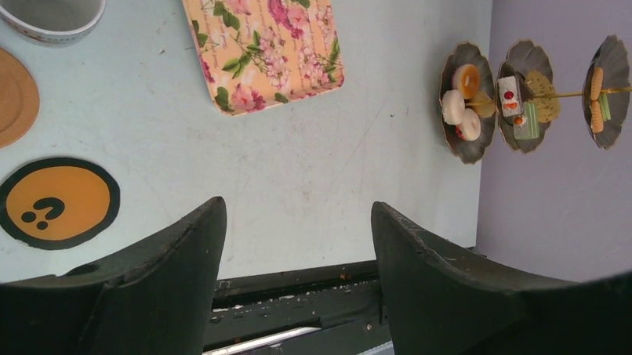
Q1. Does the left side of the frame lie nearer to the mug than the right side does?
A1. Yes.

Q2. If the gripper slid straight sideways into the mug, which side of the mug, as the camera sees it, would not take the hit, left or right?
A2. Left.

